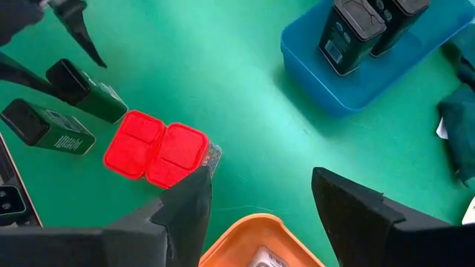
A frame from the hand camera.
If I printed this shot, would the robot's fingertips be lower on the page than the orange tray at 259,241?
No
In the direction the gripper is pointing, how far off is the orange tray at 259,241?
Approximately 12.5 cm
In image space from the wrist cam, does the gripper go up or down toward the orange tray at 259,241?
Down
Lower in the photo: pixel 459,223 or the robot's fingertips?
Pixel 459,223
